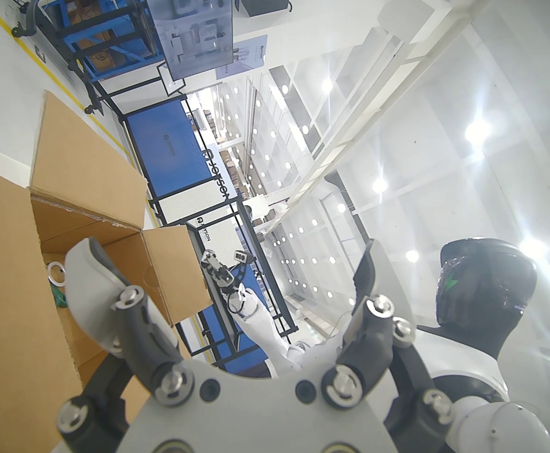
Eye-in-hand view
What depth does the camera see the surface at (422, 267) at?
467 centimeters.
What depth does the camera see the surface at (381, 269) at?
11 centimeters.
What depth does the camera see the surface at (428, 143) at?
430 centimeters.
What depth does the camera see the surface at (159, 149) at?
332 centimeters.
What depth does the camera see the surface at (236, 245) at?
336 centimeters.
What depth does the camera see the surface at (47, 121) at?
22 centimeters.
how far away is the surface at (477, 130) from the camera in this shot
399 centimeters.
